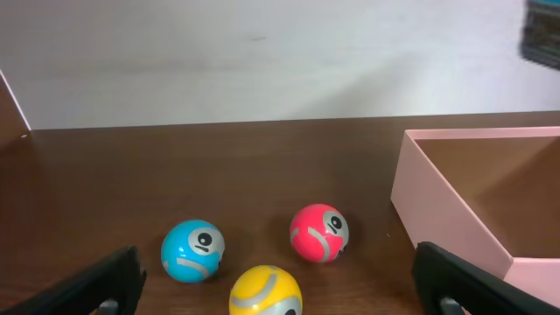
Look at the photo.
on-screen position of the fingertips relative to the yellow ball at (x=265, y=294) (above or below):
above
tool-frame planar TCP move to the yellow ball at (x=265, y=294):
0.4 in left, 4.3 in down
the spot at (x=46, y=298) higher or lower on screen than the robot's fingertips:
lower
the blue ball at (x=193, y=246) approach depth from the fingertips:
4.7 in
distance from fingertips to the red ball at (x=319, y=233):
7.1 in
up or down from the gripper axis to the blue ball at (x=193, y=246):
down
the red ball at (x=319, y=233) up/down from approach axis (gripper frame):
4.3 in down
